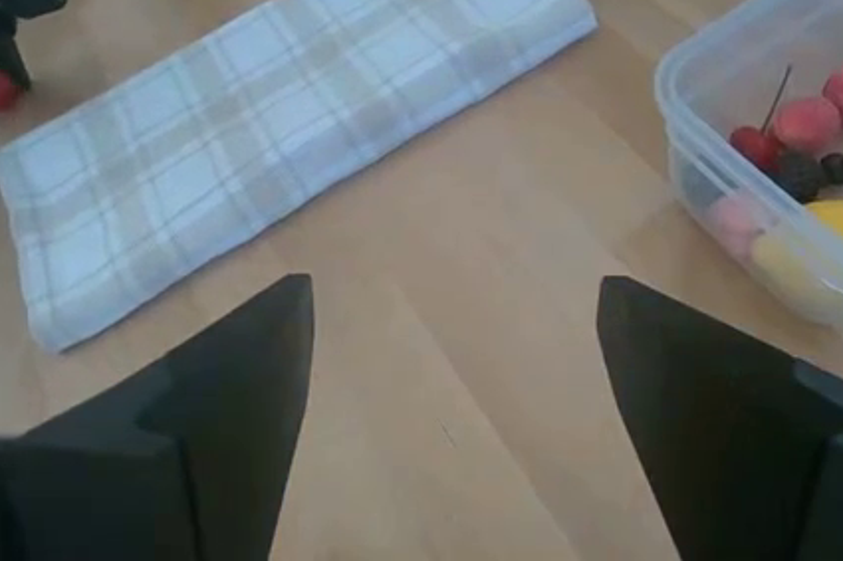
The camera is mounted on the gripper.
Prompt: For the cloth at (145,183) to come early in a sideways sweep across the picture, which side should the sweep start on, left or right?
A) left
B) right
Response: A)

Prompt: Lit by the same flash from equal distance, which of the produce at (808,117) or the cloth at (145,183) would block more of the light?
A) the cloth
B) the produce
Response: A)

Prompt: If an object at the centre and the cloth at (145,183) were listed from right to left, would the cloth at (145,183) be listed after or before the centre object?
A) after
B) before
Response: A)

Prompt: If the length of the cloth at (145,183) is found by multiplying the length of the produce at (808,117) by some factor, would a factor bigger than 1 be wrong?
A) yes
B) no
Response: B)

